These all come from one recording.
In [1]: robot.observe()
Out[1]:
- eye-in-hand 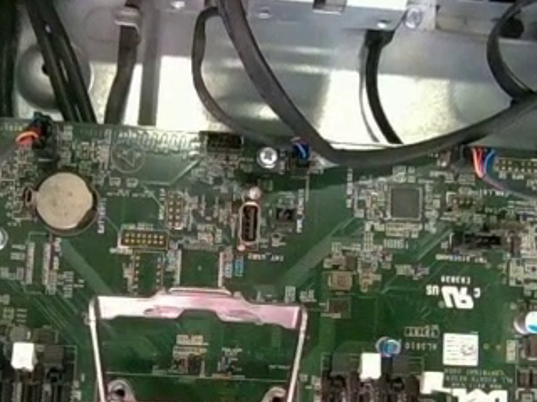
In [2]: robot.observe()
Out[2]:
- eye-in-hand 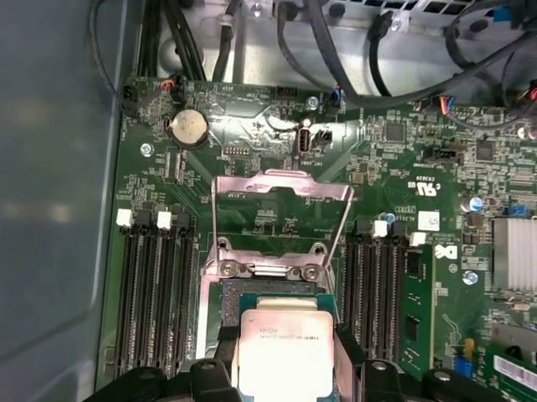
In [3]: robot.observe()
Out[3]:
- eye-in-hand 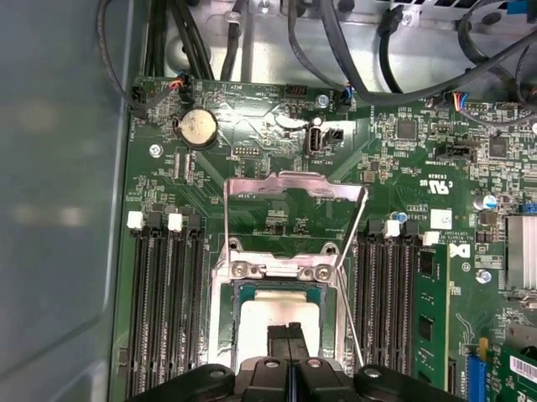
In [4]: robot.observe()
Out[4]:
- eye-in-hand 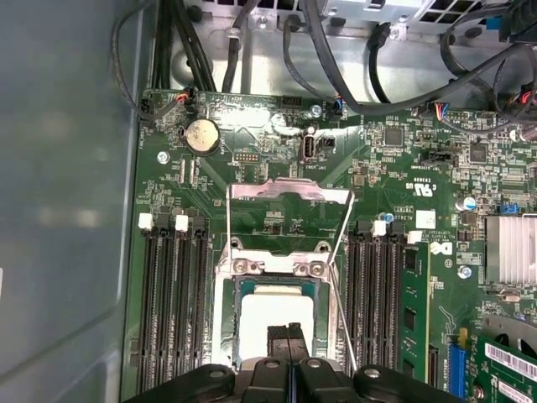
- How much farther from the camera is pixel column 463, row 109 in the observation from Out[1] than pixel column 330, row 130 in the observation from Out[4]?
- 2.3 inches
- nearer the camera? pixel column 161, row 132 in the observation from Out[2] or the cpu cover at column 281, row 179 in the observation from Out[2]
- the cpu cover at column 281, row 179 in the observation from Out[2]
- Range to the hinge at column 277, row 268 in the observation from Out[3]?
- 7.2 inches
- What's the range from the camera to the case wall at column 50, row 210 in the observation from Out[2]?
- 5.2 inches
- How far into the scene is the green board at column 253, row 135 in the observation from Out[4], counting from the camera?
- 8.3 inches
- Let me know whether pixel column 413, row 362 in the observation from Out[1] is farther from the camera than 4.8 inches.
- yes
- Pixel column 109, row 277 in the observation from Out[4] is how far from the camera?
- 7.1 inches
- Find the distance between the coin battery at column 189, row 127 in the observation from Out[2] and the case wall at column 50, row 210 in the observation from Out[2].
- 3.3 inches
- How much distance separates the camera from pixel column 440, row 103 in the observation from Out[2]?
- 7.4 inches
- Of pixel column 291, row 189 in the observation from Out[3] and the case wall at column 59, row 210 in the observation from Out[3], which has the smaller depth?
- the case wall at column 59, row 210 in the observation from Out[3]
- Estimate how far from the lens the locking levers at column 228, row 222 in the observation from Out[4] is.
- 7.7 inches
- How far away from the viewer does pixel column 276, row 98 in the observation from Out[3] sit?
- 7.7 inches
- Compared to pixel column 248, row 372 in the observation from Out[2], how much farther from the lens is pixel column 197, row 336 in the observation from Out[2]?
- 1.3 inches
